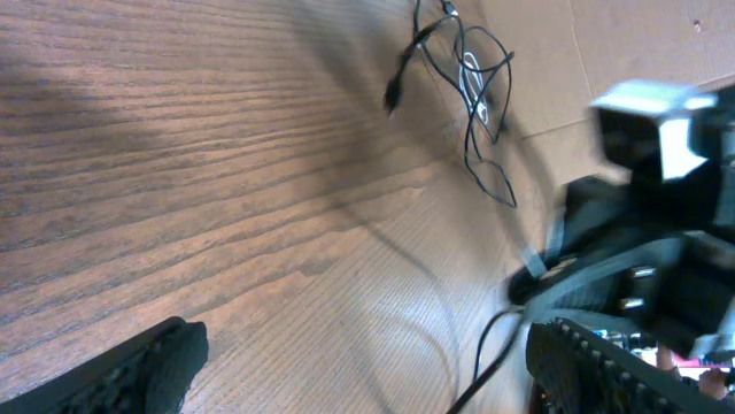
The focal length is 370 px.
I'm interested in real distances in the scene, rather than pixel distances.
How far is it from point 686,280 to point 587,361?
15.6cm

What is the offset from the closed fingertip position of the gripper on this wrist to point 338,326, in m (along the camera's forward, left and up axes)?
(0.147, 0.020, -0.043)

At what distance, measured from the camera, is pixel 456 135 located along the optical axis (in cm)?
52.3

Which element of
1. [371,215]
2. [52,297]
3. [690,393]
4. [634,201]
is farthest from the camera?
[371,215]

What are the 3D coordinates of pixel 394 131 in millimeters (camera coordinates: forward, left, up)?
(368, -24, 75)

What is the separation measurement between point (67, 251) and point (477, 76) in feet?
2.270

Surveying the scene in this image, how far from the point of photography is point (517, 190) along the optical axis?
76.8 centimetres

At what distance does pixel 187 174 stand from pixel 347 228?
12.2cm

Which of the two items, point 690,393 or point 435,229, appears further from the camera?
point 435,229

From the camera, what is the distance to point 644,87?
180mm

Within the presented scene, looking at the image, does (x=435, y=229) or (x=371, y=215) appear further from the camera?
(x=435, y=229)

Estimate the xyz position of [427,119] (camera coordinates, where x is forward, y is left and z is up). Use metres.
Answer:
(0.449, -0.069, 0.106)

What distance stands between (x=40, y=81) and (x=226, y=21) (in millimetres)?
109

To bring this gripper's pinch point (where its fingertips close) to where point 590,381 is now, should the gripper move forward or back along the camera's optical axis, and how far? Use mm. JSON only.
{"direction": "back", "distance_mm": 17}

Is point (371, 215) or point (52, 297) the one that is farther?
point (371, 215)

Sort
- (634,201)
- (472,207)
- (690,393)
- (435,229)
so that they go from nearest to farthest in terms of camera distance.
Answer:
(690,393) → (634,201) → (435,229) → (472,207)

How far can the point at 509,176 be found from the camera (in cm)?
73.7

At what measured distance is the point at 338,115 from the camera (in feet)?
0.964

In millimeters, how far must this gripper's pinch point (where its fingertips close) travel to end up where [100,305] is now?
108

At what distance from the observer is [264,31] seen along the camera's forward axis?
24.4cm

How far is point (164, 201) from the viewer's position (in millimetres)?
166

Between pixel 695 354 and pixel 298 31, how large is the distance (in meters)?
0.308

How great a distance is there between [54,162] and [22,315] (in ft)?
0.177

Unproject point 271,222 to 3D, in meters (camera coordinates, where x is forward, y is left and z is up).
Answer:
(0.215, 0.057, -0.009)

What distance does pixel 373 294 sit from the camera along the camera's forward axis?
0.921 feet

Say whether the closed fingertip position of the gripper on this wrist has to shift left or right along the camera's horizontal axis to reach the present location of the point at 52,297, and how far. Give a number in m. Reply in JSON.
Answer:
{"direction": "left", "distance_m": 0.108}

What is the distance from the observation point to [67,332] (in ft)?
0.420
